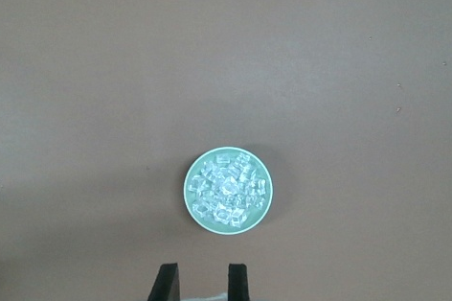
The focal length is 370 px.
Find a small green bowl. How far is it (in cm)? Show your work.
Location: (256, 215)
Opposite edges: (184, 190), (272, 190)
Span in pixels = 272 - 184 = 88 px
Actual span ≈ 13.4 cm
Distance from the camera = focal length × actual span / span in pixels = 370 × 13.4 / 88 = 56.3 cm
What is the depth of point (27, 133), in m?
0.604
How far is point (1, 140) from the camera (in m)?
0.605
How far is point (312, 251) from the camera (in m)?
0.621
